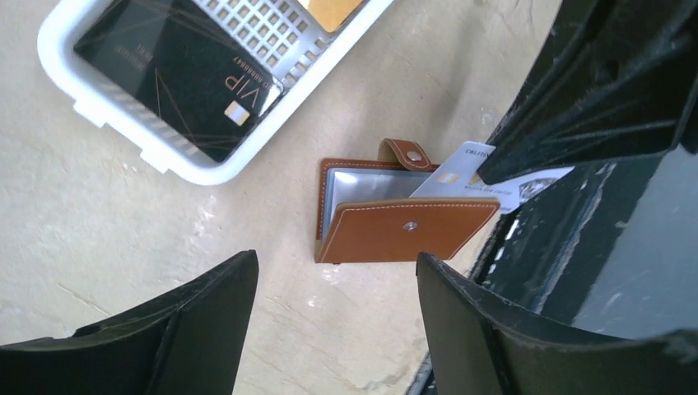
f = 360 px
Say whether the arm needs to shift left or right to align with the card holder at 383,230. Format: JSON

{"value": "right"}

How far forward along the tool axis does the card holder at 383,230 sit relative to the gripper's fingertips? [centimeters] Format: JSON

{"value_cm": 4.6}

